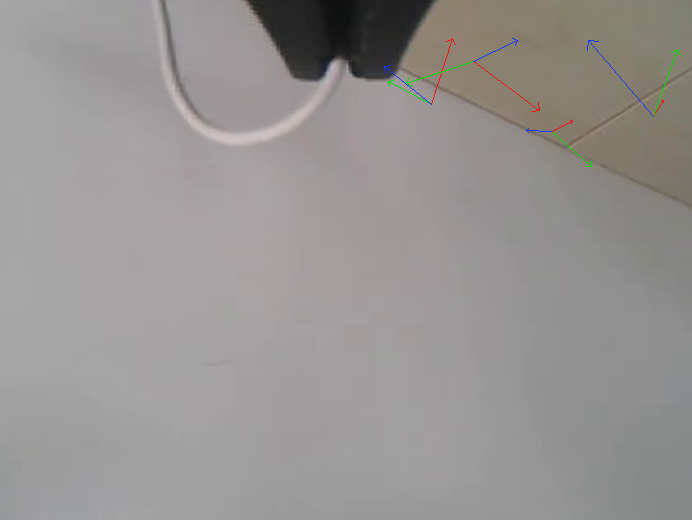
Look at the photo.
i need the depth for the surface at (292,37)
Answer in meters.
0.102 m.
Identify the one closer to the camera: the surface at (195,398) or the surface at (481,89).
The surface at (195,398).
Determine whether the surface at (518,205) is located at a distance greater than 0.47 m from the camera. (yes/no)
Yes.
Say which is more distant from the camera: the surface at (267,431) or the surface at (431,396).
The surface at (431,396).
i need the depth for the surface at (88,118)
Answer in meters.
0.561 m.
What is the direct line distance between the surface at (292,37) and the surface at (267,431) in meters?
0.469 m.
